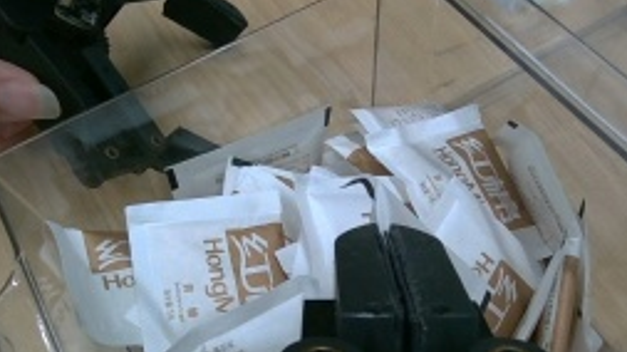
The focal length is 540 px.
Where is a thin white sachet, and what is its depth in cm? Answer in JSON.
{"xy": [204, 241], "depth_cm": 17.1}
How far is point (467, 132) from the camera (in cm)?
20.7
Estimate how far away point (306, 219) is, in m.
0.17
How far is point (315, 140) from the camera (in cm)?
21.8
